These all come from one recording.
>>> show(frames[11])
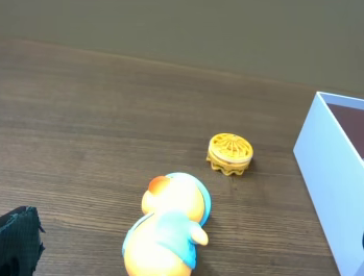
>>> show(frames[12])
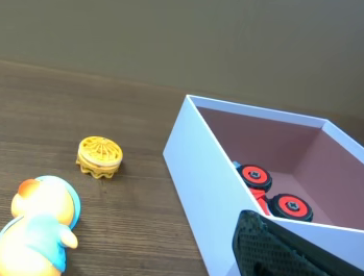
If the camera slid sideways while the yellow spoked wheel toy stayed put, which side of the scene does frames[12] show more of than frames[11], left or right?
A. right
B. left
A.
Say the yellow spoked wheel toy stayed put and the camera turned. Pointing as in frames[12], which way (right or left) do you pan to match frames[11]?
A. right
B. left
B.
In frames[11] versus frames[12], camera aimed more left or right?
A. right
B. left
B.
